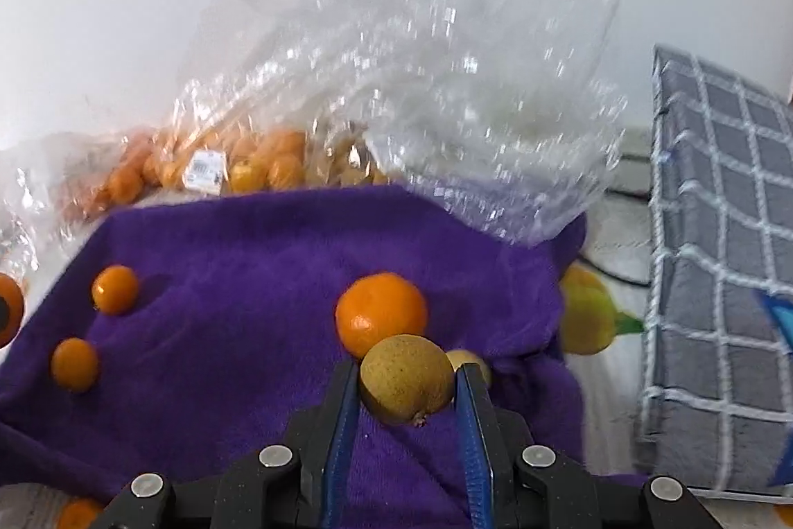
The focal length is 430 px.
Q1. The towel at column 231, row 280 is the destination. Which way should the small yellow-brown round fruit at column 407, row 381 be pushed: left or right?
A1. left

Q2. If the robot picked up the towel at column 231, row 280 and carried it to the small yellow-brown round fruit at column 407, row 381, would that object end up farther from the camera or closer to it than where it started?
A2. closer

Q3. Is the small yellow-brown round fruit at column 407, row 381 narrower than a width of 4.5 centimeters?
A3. yes

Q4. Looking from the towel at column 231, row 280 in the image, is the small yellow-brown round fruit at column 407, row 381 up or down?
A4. down

